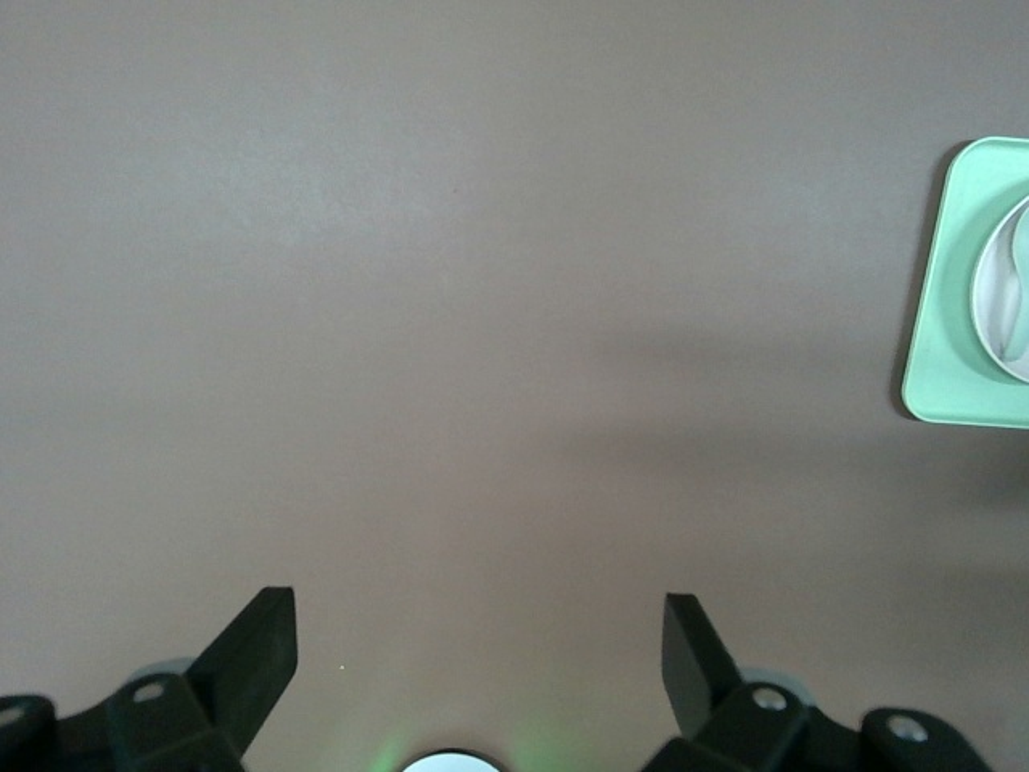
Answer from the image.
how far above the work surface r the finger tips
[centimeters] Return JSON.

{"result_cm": 45.0}

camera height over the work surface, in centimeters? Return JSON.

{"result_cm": 59.8}

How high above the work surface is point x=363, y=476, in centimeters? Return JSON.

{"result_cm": 0.0}

